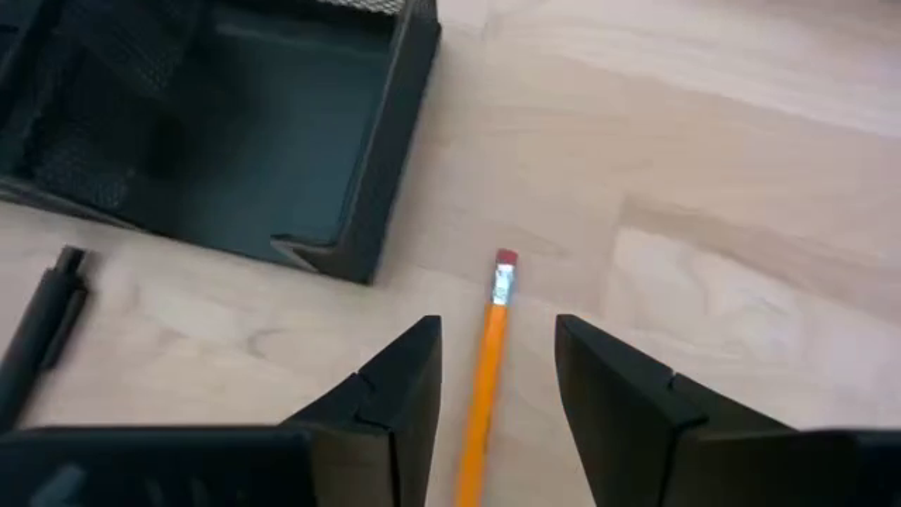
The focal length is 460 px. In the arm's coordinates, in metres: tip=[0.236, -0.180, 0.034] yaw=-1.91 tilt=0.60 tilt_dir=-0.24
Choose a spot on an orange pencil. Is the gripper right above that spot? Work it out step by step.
Orange pencil: at (484, 373)
Going straight down, the gripper lands at: (493, 342)
Gap right in the picture ≈ -0.003 m
Gap up in the picture ≈ -0.010 m
Picture right, in the arm's axes = (cos(yaw), sin(yaw)) = (cos(-1.91), sin(-1.91)) = (-0.333, -0.943)
Picture up, in the arm's axes = (-sin(yaw), cos(yaw)) = (0.943, -0.333)
Move = gap right × picture right + gap up × picture up = -0.003 × (-0.333, -0.943) + (-0.010) × (0.943, -0.333) = (-0.008, 0.006) m
New position = tip + move = (0.236, -0.180) + (-0.008, 0.006) = (0.228, -0.174) m
Distance to move = √((-0.008)² + 0.006²) = 0.010 m
Lined up (within 0.02 m)? 0.010 < 0.02, so yes
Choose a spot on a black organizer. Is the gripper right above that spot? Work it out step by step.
Black organizer: at (211, 127)
Going straight down, the gripper lands at: (493, 342)
Gap right in the picture ≈ -0.107 m
Gap up in the picture ≈ 0.081 m
Picture right, in the arm's axes = (cos(yaw), sin(yaw)) = (cos(-1.91), sin(-1.91)) = (-0.333, -0.943)
Picture up, in the arm's axes = (-sin(yaw), cos(yaw)) = (0.943, -0.333)
Move = gap right × picture right + gap up × picture up = -0.107 × (-0.333, -0.943) + 0.081 × (0.943, -0.333) = (0.112, 0.074) m
New position = tip + move = (0.236, -0.180) + (0.112, 0.074) = (0.348, -0.106) m
Distance to move = √(0.112² + 0.074²) = 0.134 m
Lined up (within 0.02 m)? 0.134 ≥ 0.02, so no
